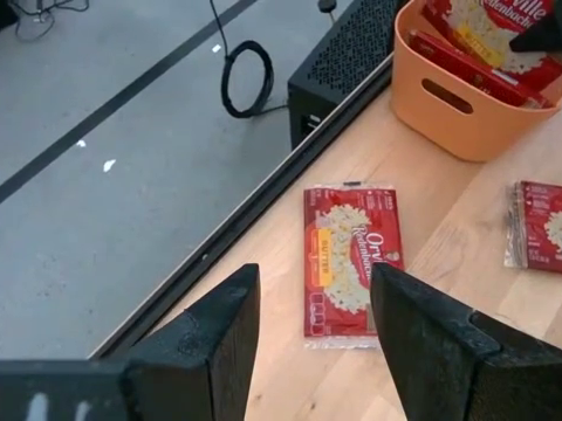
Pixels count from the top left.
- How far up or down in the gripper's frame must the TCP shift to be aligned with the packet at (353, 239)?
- Move 10.5 cm down.
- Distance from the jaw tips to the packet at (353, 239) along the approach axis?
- Around 27.0 cm to go.
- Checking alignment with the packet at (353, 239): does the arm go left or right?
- Right, I think.
